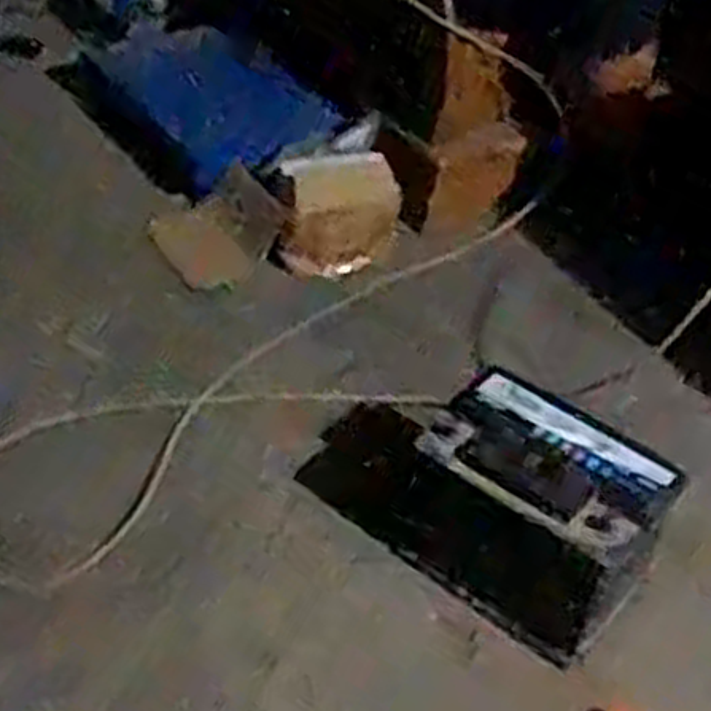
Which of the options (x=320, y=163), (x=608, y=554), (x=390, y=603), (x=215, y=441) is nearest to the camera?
(x=608, y=554)

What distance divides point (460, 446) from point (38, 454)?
0.52 metres

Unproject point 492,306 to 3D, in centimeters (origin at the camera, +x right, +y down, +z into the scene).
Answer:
(20.4, -7.4, 184.8)

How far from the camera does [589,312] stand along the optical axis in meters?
1.84

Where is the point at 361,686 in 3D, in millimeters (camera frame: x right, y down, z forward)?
(6, 335, 1248)

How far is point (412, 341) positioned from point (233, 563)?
1.928 feet

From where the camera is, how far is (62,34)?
2155mm

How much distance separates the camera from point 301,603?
132.4 centimetres

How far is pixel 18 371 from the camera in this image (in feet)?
5.11

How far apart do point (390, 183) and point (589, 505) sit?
729mm

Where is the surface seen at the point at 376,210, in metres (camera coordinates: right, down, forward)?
(0.030, -0.212, 1.801)

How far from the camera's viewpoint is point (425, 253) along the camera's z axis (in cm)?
183.6

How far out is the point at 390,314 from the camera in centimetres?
183.1

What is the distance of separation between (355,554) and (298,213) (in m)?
0.58

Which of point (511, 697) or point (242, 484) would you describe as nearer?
point (511, 697)

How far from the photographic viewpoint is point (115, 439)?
4.795 ft

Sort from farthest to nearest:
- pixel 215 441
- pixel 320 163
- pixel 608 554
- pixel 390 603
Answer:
pixel 320 163 > pixel 215 441 > pixel 390 603 > pixel 608 554

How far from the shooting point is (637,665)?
1.30 metres

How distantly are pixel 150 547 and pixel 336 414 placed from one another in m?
0.30

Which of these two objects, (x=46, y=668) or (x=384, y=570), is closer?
(x=46, y=668)

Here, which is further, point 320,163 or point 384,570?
point 320,163

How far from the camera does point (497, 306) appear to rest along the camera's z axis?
1.85 metres

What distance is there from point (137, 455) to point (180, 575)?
0.543 ft
